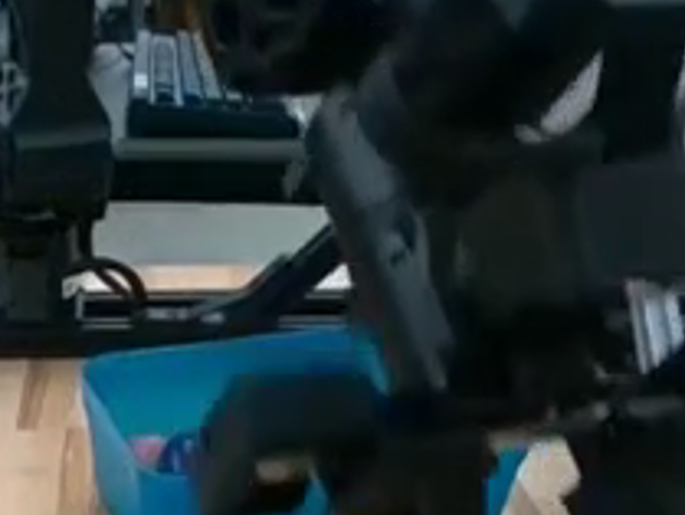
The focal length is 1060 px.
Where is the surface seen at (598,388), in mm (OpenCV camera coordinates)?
(69, 37, 312)

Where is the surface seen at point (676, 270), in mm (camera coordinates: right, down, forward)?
(84, 5, 303)

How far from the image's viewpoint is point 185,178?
1046 mm

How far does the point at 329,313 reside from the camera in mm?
858

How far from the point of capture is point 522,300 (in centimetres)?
30.8

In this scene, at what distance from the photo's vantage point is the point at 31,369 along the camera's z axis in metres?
0.81

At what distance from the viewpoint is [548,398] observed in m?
0.32

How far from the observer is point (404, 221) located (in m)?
0.34

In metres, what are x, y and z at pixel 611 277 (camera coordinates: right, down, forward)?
(0.068, 0.006, 0.301)

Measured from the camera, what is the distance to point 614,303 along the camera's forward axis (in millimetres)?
303

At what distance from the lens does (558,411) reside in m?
0.32

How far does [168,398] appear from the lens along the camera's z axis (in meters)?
0.66
